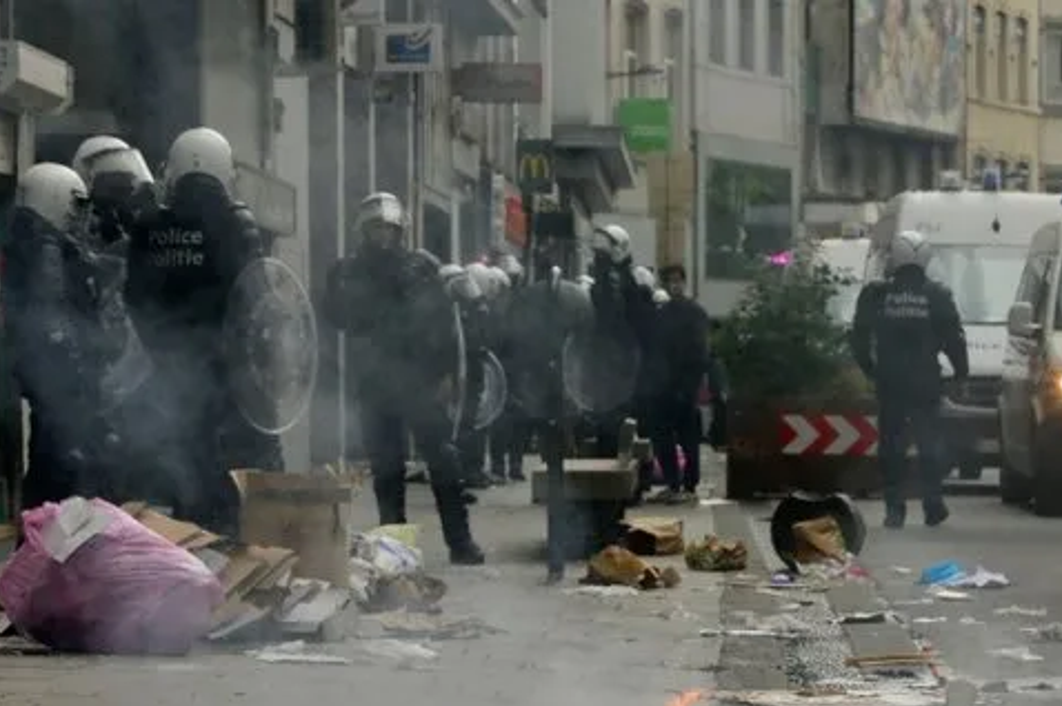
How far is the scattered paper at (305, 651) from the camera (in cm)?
1259.8
